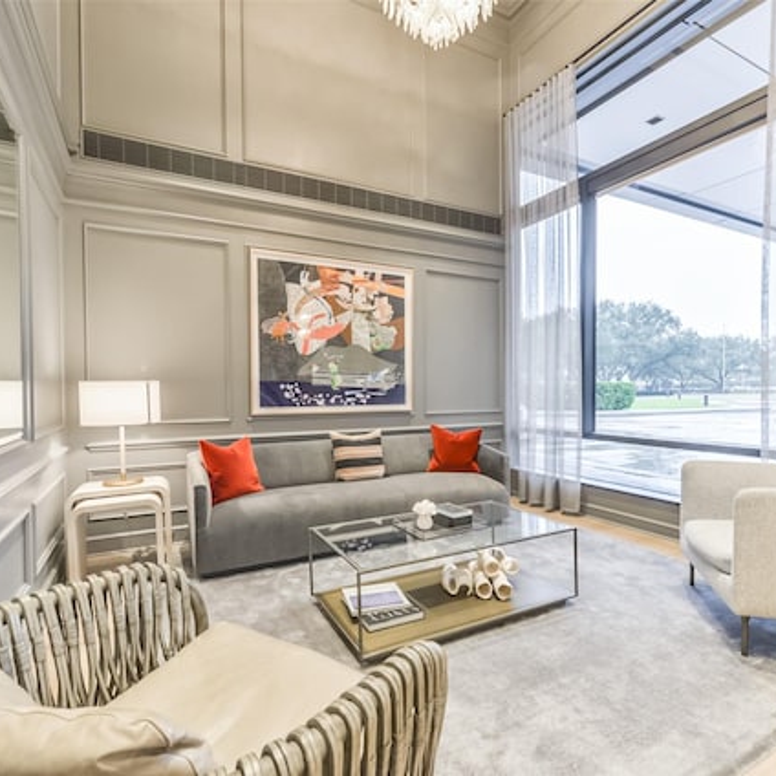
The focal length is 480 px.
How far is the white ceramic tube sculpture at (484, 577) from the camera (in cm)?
240.2
